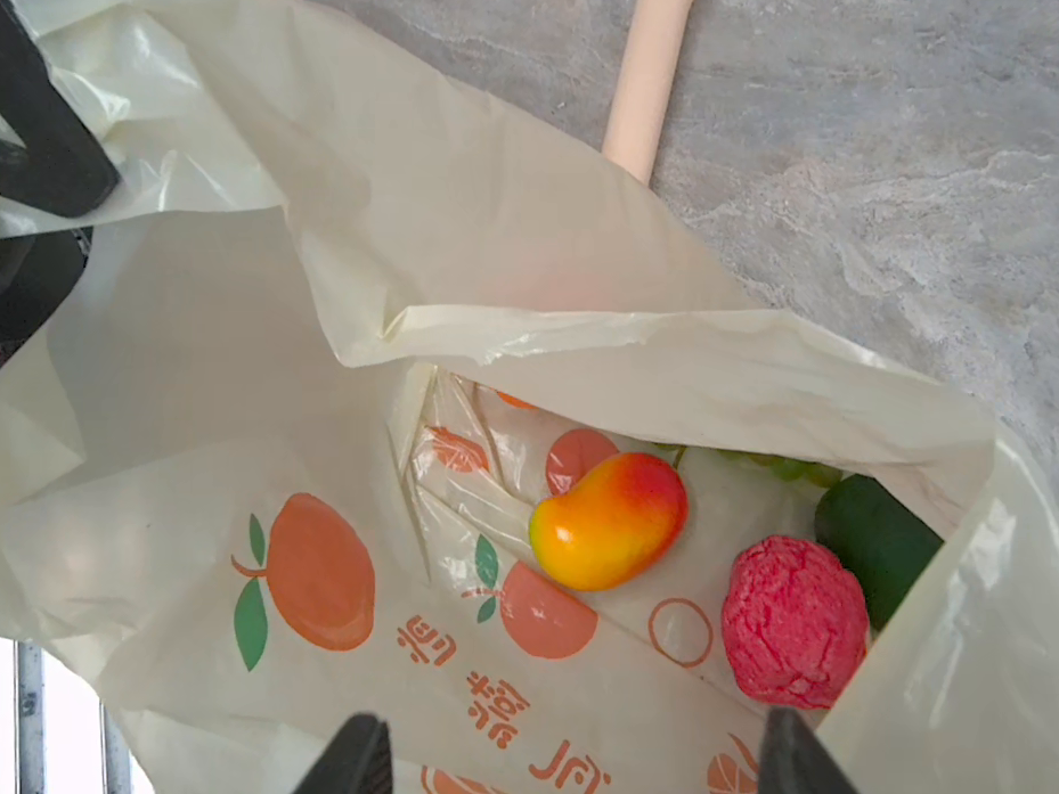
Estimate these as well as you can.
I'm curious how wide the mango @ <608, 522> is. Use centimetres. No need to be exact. ~5 cm
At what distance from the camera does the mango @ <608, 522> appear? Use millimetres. ~344 mm
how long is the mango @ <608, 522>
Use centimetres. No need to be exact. ~7 cm
